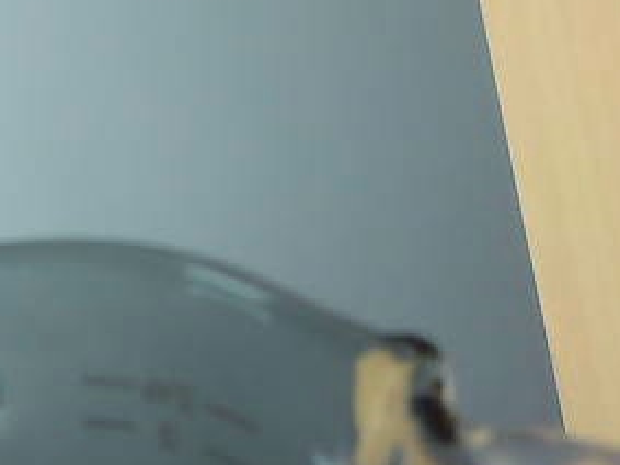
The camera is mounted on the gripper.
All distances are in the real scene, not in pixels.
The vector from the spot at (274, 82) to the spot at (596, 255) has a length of 1.21 metres.
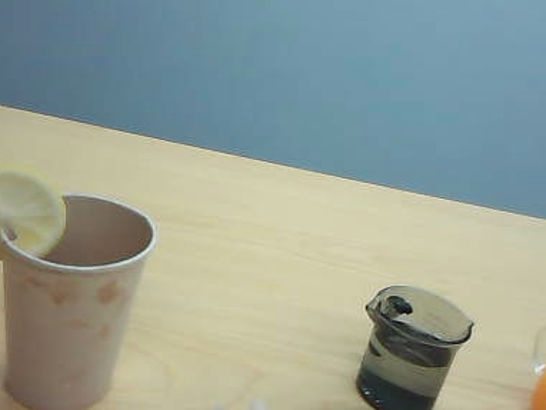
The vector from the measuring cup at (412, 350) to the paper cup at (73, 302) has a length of 0.19 metres.
